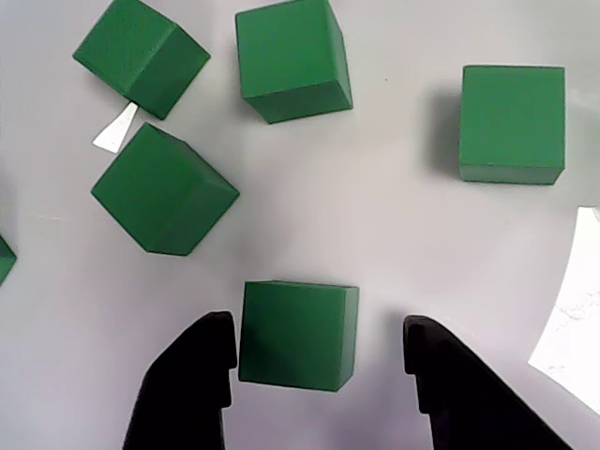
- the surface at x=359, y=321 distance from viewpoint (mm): 117
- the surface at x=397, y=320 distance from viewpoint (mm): 117
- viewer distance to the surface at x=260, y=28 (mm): 106
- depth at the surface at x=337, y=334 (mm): 101
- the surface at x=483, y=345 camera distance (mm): 113
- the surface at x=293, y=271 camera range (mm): 120
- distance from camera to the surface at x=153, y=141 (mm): 108
